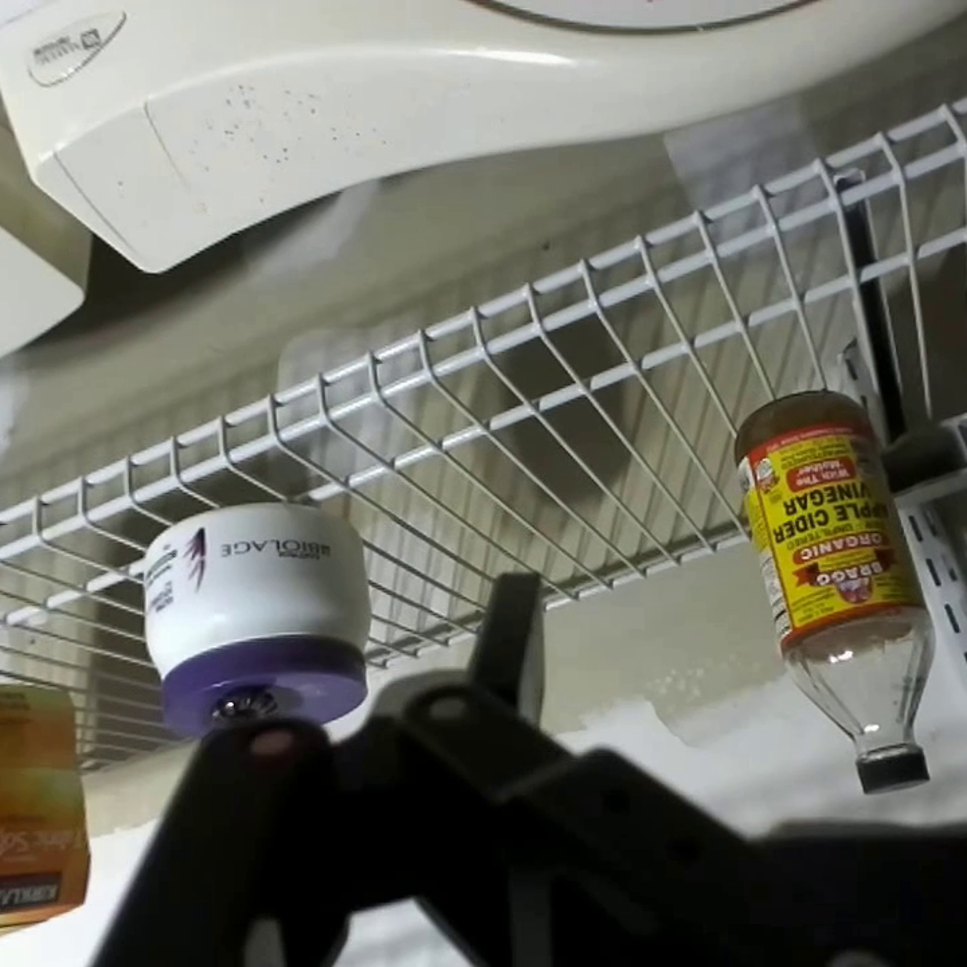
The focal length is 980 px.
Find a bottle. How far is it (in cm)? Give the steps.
Location: (836, 537)
Opposite edges: (785, 397), (900, 789)
Apparent size = √((900 − 785)² + (789 − 397)²) = 409 px
Actual size ≈ 18.7 cm
Depth = focal length × actual size / apparent size = 980 × 18.7 / 409 = 44.8 cm
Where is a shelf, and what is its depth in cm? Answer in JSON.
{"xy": [533, 323], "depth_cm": 40.2}
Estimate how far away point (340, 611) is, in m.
0.46
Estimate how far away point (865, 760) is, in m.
0.44
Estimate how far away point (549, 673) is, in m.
0.70
